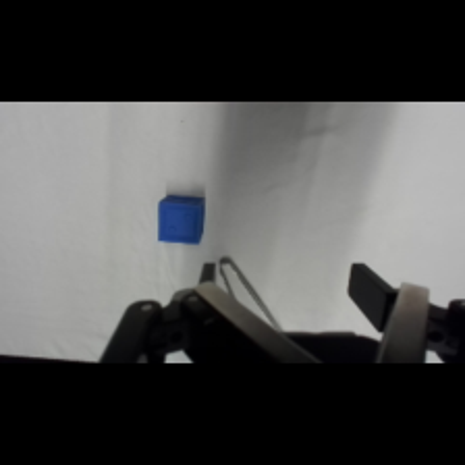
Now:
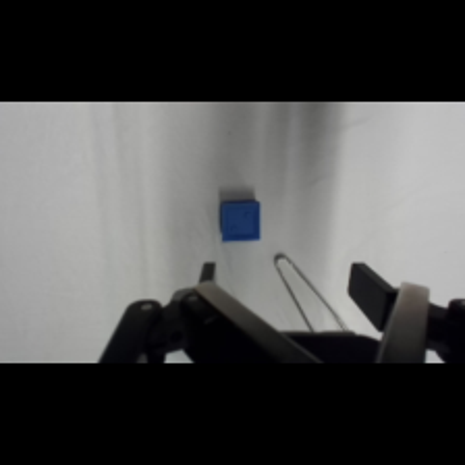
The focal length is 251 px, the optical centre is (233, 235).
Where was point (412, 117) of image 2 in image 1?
[385, 133]
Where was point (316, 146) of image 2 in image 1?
[276, 151]
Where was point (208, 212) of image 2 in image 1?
[153, 206]
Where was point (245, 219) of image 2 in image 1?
[185, 221]
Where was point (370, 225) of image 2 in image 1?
[323, 241]
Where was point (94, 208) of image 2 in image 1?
[29, 185]
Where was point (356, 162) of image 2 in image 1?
[316, 175]
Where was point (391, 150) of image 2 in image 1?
[356, 166]
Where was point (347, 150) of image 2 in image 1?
[309, 160]
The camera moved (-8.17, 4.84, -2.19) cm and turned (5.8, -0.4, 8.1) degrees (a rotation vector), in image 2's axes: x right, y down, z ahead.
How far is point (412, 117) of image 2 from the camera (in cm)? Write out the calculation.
Same point in image 1: (385, 133)
Lens distortion: small
Without the rotation = (385, 133) rotated by (-5.8, 0.4, -8.1) degrees = (368, 142)
Parallax in x = 368 - 412 = -44 px
Pixels from centre = 368 - 233 = 135 px
Depth = (focal length × move right - pixels from centre × move ahead) / parallax = (251 × (-8.17) - 135 × (-2.19)) / (-44) = (-2050.67 - (-295.65)) / (-44) = -1755.02 / (-44) = 39.9 cm
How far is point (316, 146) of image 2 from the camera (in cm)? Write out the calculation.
Same point in image 1: (276, 151)
Lens distortion: small
Without the rotation = (276, 151) rotated by (-5.8, 0.4, -8.1) degrees = (266, 173)
Parallax in x = 266 - 316 = -50 px
Pixels from centre = 266 - 233 = 33 px
Depth = (focal length × move right - pixels from centre × move ahead) / parallax = (251 × (-8.17) - 33 × (-2.19)) / (-50) = (-2050.67 - (-72.27)) / (-50) = -1978.4 / (-50) = 39.6 cm
